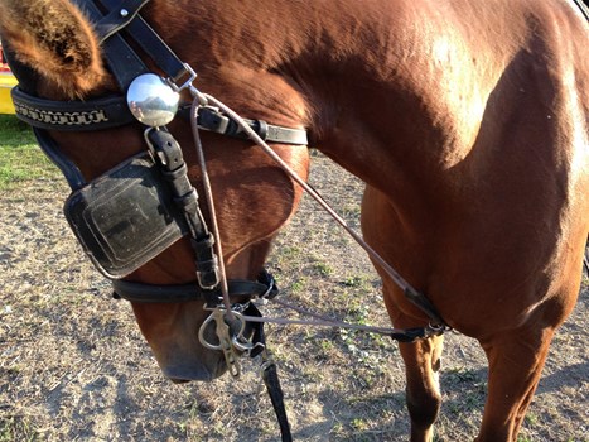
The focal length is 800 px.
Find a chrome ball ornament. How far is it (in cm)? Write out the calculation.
Position in the image: (153, 100)
Opposite edges: (135, 78), (169, 121)
Span in pixels = √((169 − 135)² + (121 − 78)²) = 55 px
Physical span ≈ 5.5 cm
Distance = focal length × physical span / span in pixels = 800 × 5.5 / 55 = 80.0 cm
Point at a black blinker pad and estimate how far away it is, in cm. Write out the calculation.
Position in the image: (125, 217)
Opposite edges: (91, 259), (159, 171)
Span in pixels = √((159 − 91)² + (259 − 171)²) = 111 px
Physical span ≈ 11.7 cm
Distance = focal length × physical span / span in pixels = 800 × 11.7 / 111 = 84.3 cm
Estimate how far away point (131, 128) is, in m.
0.837
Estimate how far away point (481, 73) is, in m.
0.994
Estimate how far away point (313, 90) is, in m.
0.904
